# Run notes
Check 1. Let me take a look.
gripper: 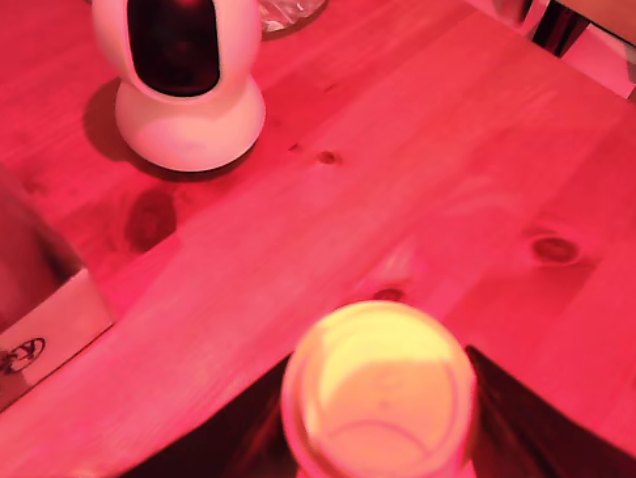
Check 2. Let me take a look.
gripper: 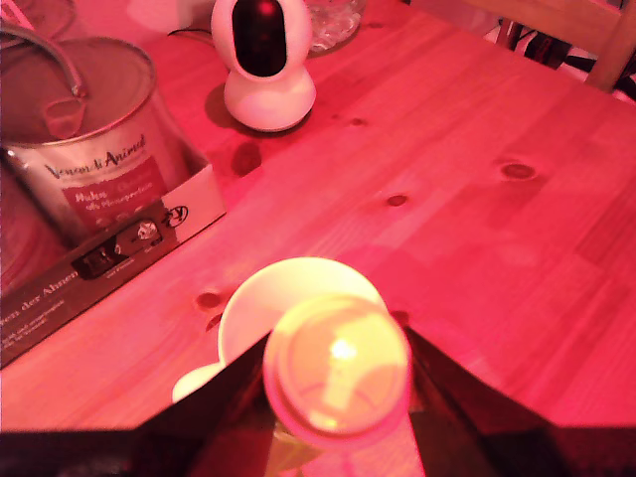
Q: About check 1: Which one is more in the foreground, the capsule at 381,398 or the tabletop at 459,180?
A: capsule
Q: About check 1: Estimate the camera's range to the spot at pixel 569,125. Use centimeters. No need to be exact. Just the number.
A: 39
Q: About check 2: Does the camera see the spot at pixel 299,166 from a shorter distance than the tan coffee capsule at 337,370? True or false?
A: false
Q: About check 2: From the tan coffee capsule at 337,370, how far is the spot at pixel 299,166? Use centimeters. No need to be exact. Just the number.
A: 30
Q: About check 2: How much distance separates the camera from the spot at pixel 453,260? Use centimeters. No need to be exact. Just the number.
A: 32
